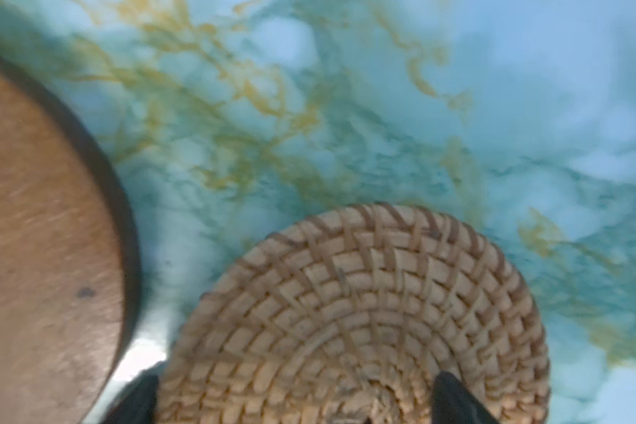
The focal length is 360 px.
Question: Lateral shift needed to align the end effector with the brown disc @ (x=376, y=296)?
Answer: 2.0 centimetres right.

